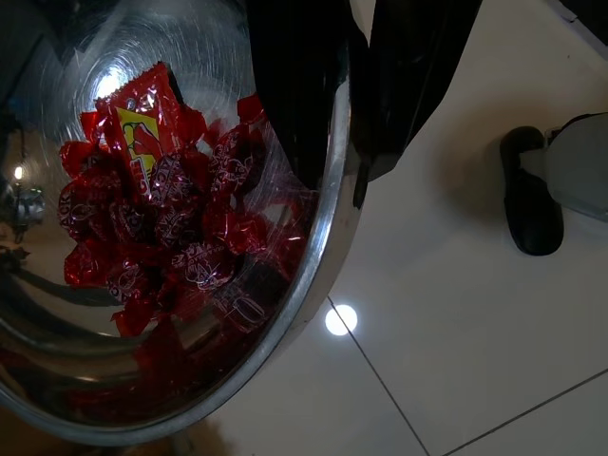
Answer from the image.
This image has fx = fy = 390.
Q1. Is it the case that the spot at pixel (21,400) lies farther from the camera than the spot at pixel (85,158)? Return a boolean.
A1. false

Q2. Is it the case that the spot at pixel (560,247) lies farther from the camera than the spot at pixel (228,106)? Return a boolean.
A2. true

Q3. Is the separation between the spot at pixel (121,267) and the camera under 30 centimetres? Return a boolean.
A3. true

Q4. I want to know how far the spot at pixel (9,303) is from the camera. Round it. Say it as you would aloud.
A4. sixteen centimetres

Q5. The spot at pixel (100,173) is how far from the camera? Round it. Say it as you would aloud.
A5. sixteen centimetres

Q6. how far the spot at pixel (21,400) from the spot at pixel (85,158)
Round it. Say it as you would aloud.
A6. nine centimetres

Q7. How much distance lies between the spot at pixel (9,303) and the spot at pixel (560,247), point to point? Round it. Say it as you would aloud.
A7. sixty-seven centimetres

